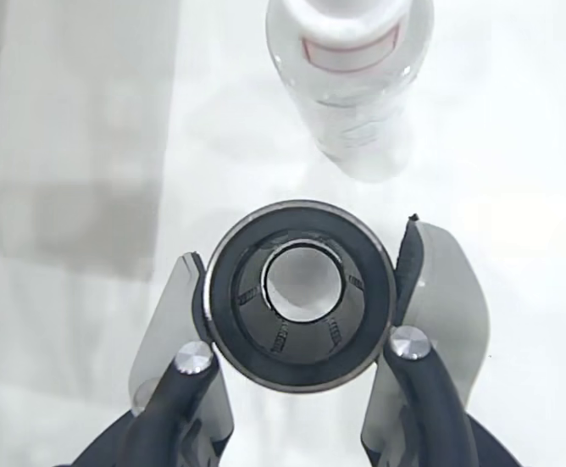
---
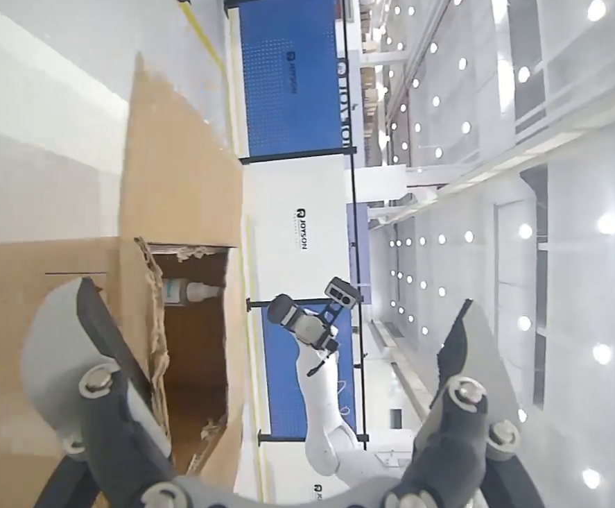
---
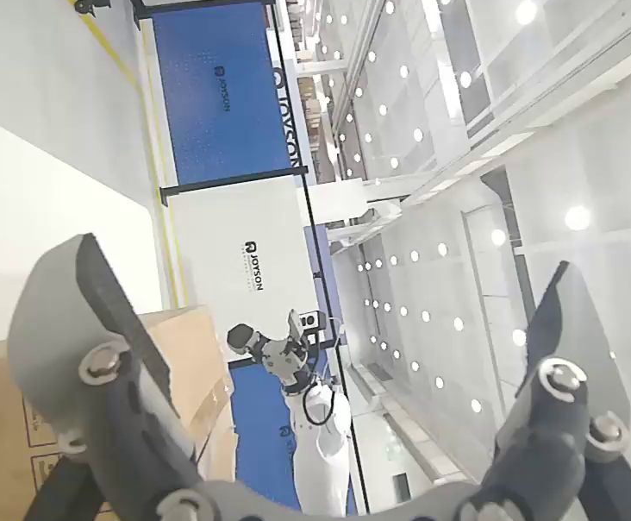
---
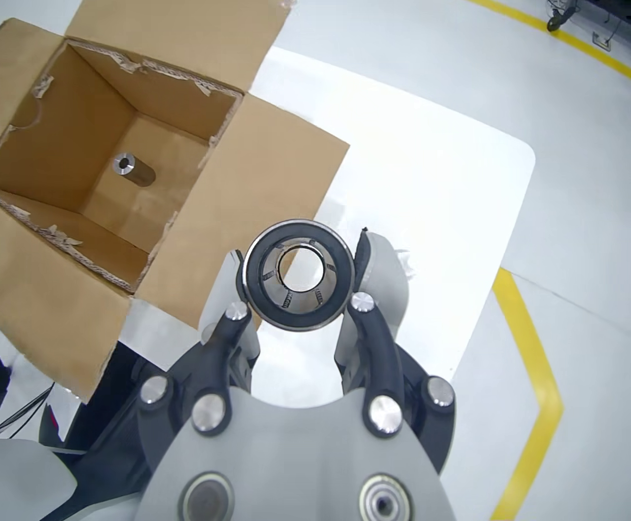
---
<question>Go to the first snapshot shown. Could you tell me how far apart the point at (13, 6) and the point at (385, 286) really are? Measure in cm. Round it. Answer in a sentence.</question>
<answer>Taking depth into account, the point at (13, 6) and the point at (385, 286) are 24 centimeters apart.</answer>
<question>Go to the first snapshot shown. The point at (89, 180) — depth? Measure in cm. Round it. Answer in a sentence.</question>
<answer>By my estimate, the point at (89, 180) is 21 centimeters from the camera.</answer>
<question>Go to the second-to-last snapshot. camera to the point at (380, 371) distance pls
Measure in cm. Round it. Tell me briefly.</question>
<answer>The depth of the point at (380, 371) is 858 centimeters.</answer>
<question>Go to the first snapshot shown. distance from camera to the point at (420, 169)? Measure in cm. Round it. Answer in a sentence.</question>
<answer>Looking through the camera, the point at (420, 169) is about 18 centimeters away.</answer>
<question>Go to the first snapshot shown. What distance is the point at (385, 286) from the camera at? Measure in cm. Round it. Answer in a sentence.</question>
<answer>By my estimate, the point at (385, 286) is 10 centimeters from the camera.</answer>
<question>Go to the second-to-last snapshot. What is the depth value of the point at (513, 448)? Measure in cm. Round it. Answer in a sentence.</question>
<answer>Seen from the camera, the point at (513, 448) lies at a depth of 8 centimeters.</answer>
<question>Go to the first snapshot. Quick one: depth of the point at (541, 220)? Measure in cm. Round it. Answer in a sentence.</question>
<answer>Relative to the camera, the point at (541, 220) sits at a depth of 17 centimeters.</answer>
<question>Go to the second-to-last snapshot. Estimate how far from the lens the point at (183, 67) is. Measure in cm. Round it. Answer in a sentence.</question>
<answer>Relative to the camera, the point at (183, 67) sits at a depth of 303 centimeters.</answer>
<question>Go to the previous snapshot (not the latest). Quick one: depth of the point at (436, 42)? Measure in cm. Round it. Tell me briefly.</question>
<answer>The point at (436, 42) is at a depth of 556 centimeters.</answer>
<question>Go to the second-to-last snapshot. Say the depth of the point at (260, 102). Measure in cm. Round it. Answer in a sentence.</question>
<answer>From where the picture was taken, the point at (260, 102) is about 307 centimeters away.</answer>
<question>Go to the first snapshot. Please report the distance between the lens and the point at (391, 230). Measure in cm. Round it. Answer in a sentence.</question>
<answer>Relative to the camera, the point at (391, 230) sits at a depth of 18 centimeters.</answer>
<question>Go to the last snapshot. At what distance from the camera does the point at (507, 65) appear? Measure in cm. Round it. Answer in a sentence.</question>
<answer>The range from the camera to the point at (507, 65) is 107 centimeters.</answer>
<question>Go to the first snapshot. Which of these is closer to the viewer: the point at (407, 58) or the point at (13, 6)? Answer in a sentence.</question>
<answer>Of the two, the point at (407, 58) and the point at (13, 6), the one nearest the camera is the point at (407, 58).</answer>
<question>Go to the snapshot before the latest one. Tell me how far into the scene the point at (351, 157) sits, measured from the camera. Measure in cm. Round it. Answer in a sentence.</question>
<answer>The distance from the camera to the point at (351, 157) is 771 centimeters.</answer>
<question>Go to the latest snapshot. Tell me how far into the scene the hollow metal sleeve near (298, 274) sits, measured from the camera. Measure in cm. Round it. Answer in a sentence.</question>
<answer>Along the camera's viewing axis, the hollow metal sleeve near (298, 274) is 37 centimeters out.</answer>
